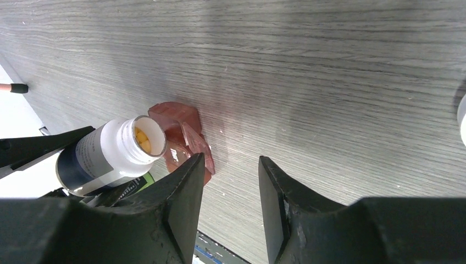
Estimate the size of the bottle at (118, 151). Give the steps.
Physical span ≈ 9.2 cm
Opposite edges: (58, 179), (163, 131)
Span in the image = √((163 − 58)² + (179 − 131)²) = 115 px
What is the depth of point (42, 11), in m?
0.257
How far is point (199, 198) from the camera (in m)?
0.133
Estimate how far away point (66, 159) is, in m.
0.186
